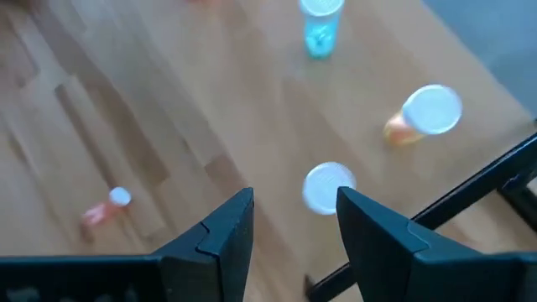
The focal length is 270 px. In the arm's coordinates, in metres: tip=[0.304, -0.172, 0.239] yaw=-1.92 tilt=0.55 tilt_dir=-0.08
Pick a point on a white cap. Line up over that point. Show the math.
White cap: pixel (433, 105)
Going straight down, the gripper lands at: (304, 198)
Offset right in the picture: about 0.068 m
Offset up in the picture: about 0.048 m
Picture right, in the arm's axes = (cos(yaw), sin(yaw)) = (cos(-1.92), sin(-1.92)) = (-0.342, -0.940)
Picture up, in the arm's axes = (-sin(yaw), cos(yaw)) = (0.940, -0.342)
Move = offset right * picture right + offset up * picture up = 0.068 * (-0.342, -0.940) + 0.048 * (0.940, -0.342) = (0.022, -0.080) m
Goal = tip + move = (0.304, -0.172) + (0.022, -0.080) = (0.326, -0.252) m
Distance to move = sqrt(0.022^2 + (-0.080)^2) = 0.083 m
Lined up already (within 0.02 m)? 0.083 >= 0.02, so no
